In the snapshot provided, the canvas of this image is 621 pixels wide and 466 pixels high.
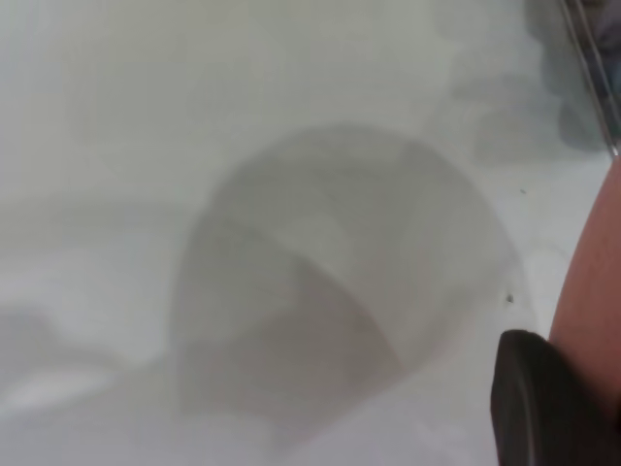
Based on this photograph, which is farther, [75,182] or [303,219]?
[303,219]

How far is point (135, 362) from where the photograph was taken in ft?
0.663

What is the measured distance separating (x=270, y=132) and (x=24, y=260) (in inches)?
4.25

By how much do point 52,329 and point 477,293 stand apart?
201mm

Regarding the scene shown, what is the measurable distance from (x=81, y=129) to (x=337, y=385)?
138 mm

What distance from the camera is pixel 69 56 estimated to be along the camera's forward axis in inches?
8.19

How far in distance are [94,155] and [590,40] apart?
35.5 centimetres

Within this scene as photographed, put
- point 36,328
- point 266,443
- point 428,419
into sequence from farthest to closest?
point 428,419 → point 266,443 → point 36,328

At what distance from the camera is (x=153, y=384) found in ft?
0.670

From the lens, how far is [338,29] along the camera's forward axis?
0.282 meters

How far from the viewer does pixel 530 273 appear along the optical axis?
13.02 inches

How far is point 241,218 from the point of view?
23.4 cm

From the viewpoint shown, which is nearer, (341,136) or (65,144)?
(65,144)

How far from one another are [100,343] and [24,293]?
28 millimetres

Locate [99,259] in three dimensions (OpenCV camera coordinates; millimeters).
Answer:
(-73, 7, 201)

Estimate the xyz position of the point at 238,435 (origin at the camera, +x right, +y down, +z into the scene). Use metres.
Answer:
(-0.029, 0.071, 0.218)

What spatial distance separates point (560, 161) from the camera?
36.8 cm

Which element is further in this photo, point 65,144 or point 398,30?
point 398,30

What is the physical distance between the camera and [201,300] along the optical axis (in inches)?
8.62

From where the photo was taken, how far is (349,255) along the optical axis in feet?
0.859

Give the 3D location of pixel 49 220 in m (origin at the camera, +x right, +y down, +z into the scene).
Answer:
(-0.087, -0.006, 0.194)

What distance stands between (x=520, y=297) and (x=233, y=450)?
18.1 cm

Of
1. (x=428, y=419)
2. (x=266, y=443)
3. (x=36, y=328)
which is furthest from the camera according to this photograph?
(x=428, y=419)
